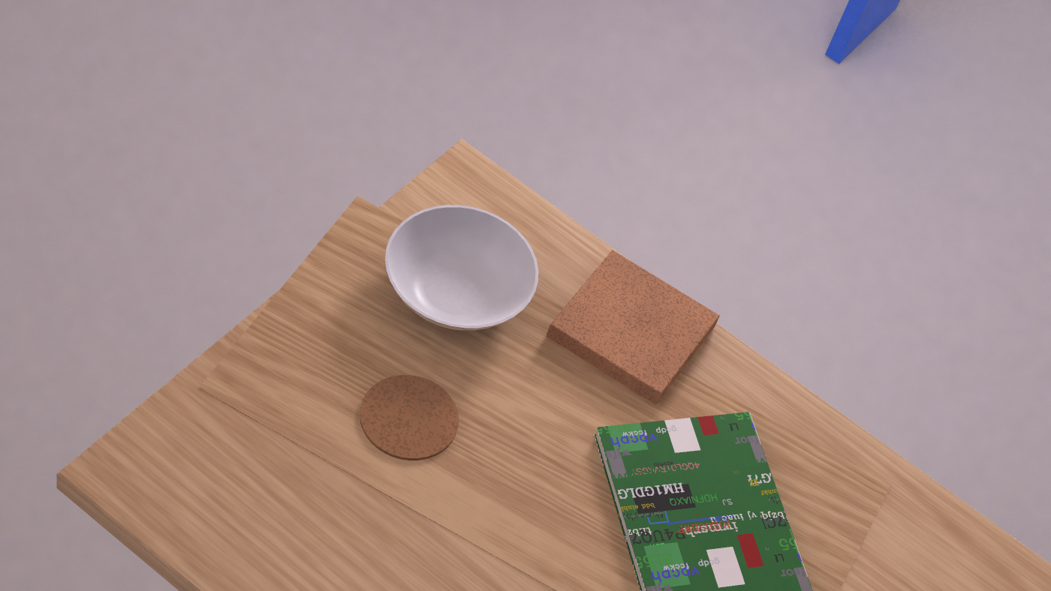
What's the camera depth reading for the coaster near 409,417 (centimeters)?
The depth is 184 cm.
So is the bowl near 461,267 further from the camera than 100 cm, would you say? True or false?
True
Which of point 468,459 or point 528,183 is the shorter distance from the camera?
Point 468,459 sits closer.
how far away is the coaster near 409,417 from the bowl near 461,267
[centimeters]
Looks like 20 cm.
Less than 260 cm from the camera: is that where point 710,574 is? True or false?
True
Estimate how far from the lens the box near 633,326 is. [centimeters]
Depth: 194 cm.
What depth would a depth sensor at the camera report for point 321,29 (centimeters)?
About 338 cm.
